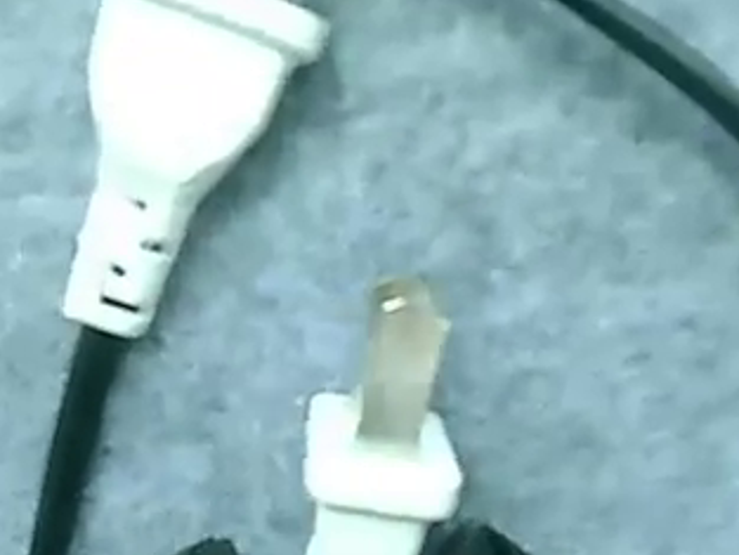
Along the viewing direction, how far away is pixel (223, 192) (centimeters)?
13.8

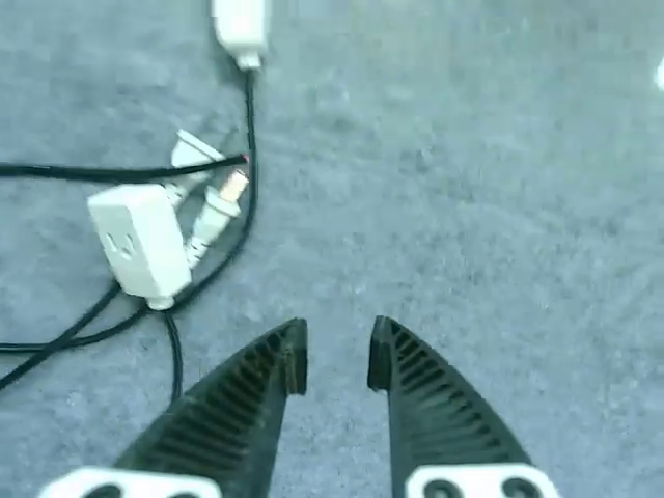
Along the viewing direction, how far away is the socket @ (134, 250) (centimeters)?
19.6

